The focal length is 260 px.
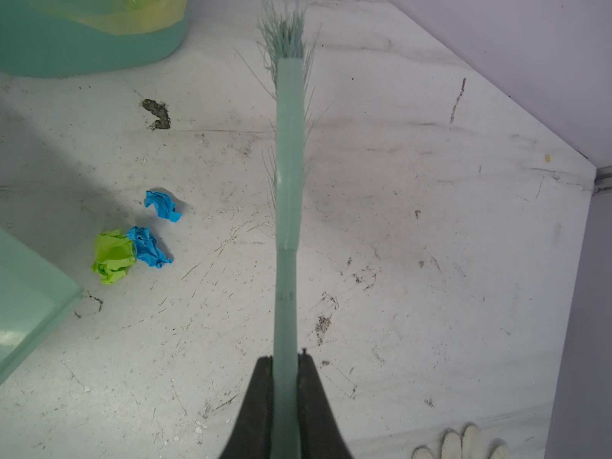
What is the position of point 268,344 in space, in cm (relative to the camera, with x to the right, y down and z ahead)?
(-3.8, 10.5, 25.1)

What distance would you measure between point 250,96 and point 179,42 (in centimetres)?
7.8

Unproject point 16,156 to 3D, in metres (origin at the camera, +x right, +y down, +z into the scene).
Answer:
(-0.239, -0.056, 0.189)

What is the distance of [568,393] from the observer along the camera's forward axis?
0.391 meters

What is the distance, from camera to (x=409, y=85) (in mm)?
336

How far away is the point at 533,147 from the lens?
40.6cm

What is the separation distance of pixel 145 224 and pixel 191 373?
132mm

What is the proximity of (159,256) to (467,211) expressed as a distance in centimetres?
36.5

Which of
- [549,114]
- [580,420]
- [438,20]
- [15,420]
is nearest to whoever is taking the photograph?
[15,420]

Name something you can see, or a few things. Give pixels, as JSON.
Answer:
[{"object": "pale green brush", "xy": [289, 198]}]

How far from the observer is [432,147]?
0.342 meters

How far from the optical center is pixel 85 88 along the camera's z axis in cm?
20.9

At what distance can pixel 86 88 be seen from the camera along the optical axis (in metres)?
0.210

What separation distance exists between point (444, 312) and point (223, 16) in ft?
1.309

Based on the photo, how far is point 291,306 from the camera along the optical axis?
3.40 inches

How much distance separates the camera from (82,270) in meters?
0.201

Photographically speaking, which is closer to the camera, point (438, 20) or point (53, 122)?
point (53, 122)

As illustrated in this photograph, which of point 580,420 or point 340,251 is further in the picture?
point 580,420
